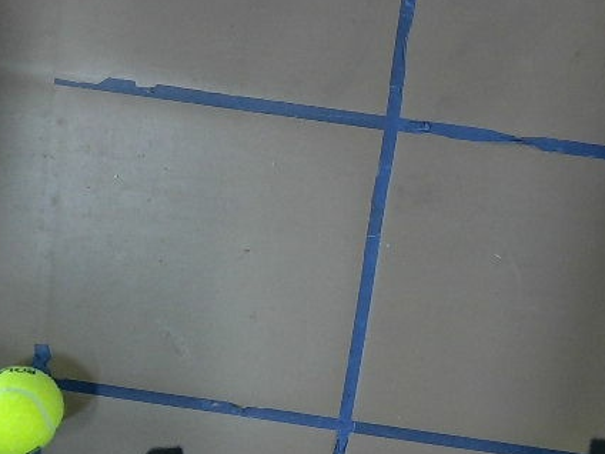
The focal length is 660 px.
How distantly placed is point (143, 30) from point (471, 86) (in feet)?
0.791

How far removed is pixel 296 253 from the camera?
503 millimetres

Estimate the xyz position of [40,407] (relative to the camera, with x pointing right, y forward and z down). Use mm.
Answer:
(-191, 495, 132)

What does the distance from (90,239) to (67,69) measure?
12.8 centimetres

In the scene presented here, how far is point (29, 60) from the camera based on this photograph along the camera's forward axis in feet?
1.621

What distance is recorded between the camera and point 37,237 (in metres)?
0.519

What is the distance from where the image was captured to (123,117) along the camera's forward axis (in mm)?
496

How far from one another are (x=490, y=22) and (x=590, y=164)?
0.417 ft

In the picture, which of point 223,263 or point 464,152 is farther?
point 223,263

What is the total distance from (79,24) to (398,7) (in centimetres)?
23.2

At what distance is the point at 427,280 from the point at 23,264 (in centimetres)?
31.2

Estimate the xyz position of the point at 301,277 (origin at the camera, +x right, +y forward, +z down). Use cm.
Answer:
(0.0, 50.7, 3.9)

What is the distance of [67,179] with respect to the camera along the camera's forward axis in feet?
1.668

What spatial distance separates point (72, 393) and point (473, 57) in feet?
1.329

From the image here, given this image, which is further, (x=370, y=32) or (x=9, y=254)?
(x=9, y=254)

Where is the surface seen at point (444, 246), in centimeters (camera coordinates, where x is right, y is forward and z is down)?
(10.7, 49.2, 1.5)

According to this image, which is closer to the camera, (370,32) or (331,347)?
(370,32)

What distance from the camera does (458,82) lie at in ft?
1.540

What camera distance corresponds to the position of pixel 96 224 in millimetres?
513

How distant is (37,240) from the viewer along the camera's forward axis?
20.45 inches

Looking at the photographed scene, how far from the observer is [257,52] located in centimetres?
47.8
